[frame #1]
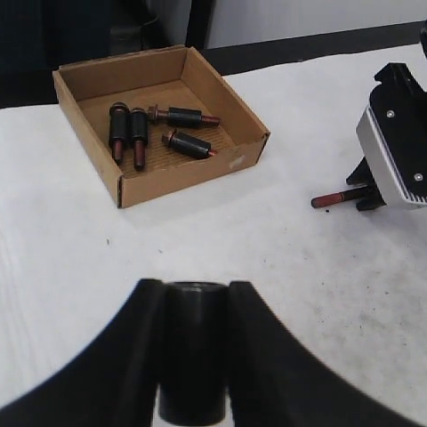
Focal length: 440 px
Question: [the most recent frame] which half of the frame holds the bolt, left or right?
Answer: right

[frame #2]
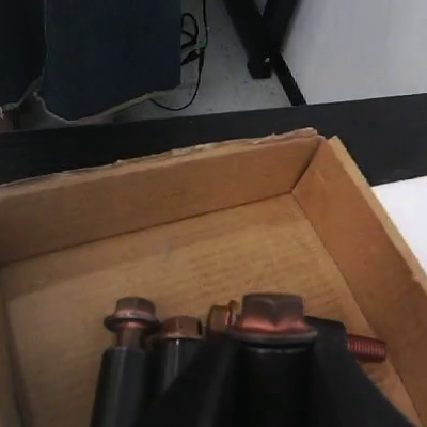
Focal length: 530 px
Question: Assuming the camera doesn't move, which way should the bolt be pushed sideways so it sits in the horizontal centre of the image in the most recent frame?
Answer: right

